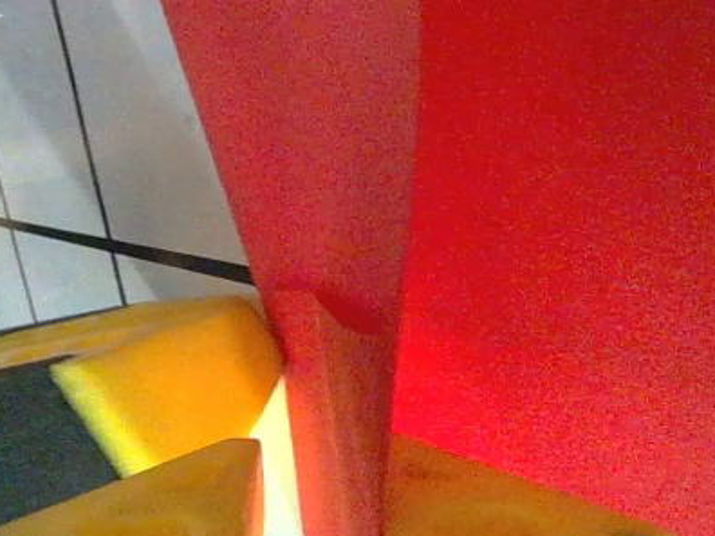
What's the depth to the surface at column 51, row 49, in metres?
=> 0.182
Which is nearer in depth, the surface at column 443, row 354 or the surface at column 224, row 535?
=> surface at column 224, row 535
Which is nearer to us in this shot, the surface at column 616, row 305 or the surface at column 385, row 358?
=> surface at column 616, row 305
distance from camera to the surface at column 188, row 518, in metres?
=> 0.071
